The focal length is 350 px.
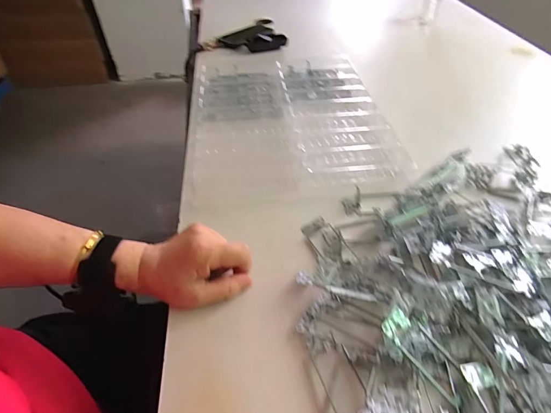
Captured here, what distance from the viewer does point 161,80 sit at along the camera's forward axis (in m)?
2.385

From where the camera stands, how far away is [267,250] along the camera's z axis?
450 millimetres

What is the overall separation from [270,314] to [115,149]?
1.806m

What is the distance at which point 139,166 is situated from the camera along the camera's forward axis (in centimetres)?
180.0

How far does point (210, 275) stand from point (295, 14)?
1297mm

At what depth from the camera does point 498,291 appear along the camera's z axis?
35.3cm

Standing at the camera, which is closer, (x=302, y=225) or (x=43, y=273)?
(x=43, y=273)

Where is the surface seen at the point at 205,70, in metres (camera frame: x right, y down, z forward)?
(-0.151, -0.292, 0.755)

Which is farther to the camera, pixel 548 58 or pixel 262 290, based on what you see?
pixel 548 58

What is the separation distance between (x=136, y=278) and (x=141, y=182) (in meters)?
1.510

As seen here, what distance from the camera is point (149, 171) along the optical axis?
1.796m

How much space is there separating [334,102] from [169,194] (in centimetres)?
129.1

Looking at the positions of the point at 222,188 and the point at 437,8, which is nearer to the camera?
the point at 222,188

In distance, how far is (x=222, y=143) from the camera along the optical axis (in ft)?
1.965

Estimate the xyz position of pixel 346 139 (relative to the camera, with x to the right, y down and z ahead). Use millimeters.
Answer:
(125, -119, 609)

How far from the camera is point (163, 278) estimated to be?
0.377 meters

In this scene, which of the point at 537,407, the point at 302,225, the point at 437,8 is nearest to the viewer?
the point at 537,407

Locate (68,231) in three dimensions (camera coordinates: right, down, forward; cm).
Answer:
(-22.4, 2.7, 38.5)

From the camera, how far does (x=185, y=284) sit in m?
0.375

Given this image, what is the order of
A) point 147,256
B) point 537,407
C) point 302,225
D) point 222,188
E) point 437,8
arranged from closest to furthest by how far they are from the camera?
point 537,407
point 147,256
point 302,225
point 222,188
point 437,8

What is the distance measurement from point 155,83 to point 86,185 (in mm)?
893

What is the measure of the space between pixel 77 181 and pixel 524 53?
74.92 inches

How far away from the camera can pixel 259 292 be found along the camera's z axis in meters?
0.408
